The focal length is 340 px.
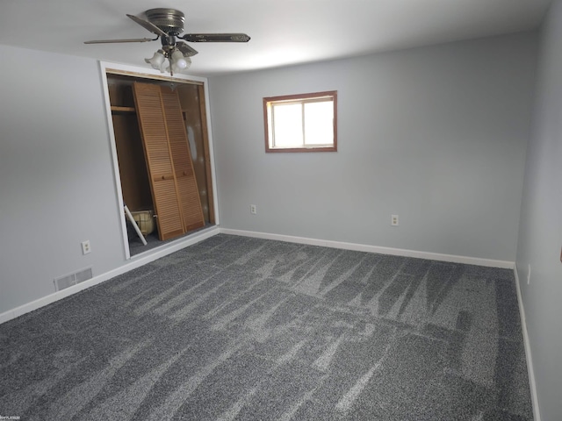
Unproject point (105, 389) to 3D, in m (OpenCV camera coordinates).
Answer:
(-0.99, 1.01, 1.90)

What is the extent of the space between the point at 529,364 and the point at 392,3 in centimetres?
226

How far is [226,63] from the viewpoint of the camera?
11.8ft

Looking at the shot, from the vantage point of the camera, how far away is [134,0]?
73.9 inches

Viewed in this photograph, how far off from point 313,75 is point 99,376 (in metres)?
3.42

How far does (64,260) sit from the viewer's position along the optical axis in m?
3.06

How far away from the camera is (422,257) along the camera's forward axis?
3.62 metres

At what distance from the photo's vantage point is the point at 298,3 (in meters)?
2.02

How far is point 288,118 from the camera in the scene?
13.9 ft

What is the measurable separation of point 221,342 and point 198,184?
3.02m

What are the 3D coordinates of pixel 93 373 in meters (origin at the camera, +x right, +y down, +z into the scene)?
(-1.13, 0.98, 2.04)

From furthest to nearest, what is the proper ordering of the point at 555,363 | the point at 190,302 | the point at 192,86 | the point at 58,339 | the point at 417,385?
1. the point at 192,86
2. the point at 190,302
3. the point at 58,339
4. the point at 417,385
5. the point at 555,363

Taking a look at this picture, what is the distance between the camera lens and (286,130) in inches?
168

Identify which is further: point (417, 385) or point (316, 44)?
point (316, 44)

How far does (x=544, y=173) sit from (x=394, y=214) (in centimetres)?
178

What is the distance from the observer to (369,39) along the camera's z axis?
2.90 metres

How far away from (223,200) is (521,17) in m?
3.71

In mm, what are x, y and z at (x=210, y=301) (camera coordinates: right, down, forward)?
(-605, 777, 2895)

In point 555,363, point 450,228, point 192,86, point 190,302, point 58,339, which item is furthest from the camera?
point 192,86

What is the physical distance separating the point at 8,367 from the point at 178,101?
339 centimetres

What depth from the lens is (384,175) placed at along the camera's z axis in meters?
3.65

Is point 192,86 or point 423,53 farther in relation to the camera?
point 192,86

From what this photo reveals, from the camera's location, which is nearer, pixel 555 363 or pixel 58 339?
pixel 555 363
